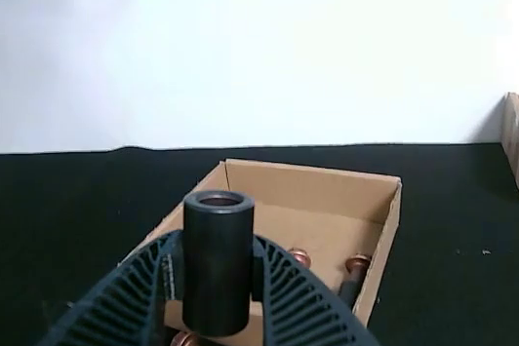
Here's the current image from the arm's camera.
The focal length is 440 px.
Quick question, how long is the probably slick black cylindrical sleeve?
Approx. 4.1 cm.
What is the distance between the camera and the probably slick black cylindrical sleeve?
Approx. 11.8 cm.
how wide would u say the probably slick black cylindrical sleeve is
Approx. 1.8 cm.
